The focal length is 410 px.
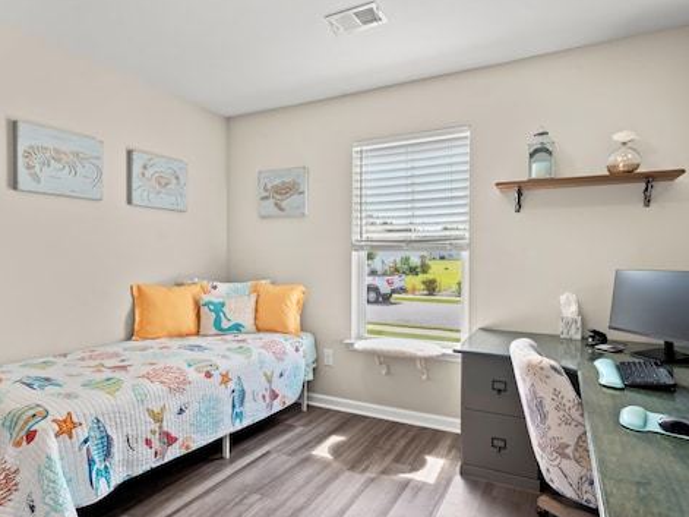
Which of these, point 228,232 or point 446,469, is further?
point 228,232

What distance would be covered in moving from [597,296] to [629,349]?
387mm

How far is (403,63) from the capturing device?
9.31 feet

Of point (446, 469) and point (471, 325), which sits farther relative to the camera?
point (471, 325)

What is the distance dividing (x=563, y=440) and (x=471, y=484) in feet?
3.10

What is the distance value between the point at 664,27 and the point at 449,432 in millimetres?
2860

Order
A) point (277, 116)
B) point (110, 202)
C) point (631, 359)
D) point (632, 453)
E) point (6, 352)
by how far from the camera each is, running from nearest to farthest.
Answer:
point (632, 453) < point (631, 359) < point (6, 352) < point (110, 202) < point (277, 116)

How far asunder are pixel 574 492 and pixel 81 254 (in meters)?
3.06

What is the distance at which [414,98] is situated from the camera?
10.3 feet

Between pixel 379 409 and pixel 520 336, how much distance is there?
1.26 meters

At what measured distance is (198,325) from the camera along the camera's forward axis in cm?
327

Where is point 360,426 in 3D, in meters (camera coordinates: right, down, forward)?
(0.12, 1.26, 3.10)

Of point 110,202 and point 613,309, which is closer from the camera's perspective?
point 613,309

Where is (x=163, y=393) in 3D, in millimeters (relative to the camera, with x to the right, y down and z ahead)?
(-951, 706, 2193)

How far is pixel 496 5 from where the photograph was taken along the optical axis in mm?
2166

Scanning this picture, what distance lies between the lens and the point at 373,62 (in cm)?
282

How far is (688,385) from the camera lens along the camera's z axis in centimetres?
163

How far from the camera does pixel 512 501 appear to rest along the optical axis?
213 centimetres

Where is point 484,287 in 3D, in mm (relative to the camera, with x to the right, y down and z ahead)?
(979, 203, 2876)

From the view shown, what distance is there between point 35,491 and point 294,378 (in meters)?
1.74

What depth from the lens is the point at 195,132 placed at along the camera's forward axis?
3.69 m

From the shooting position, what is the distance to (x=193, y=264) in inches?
144

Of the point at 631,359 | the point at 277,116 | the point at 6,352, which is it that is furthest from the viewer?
the point at 277,116
